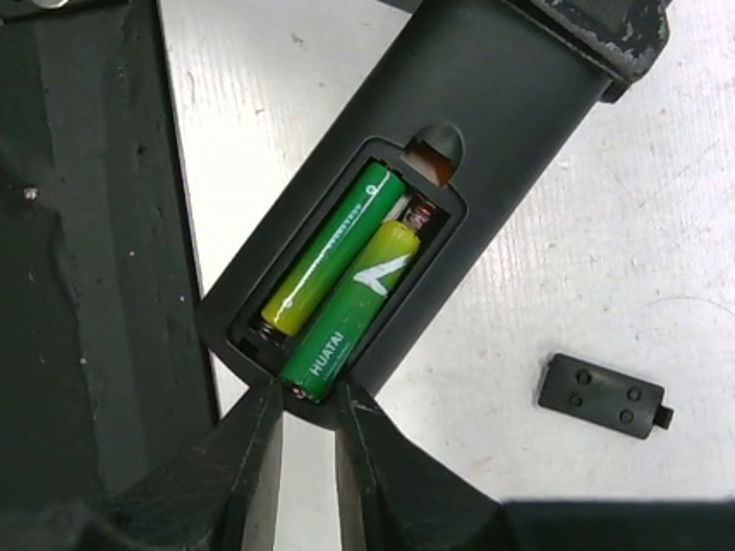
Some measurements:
> Compare the depth of the black remote control located at column 495, row 76 and the black battery cover located at column 607, row 395. Which is farther?
1: the black remote control
2: the black battery cover
2
> Distance from the black remote control located at column 495, row 76 to the black battery cover located at column 607, row 395?
1: 40.1 cm
2: 21.7 cm
2
> Report the depth value at the point at column 38, row 232.
1: 51.6 cm
2: 78.6 cm
3: 33.9 cm
3
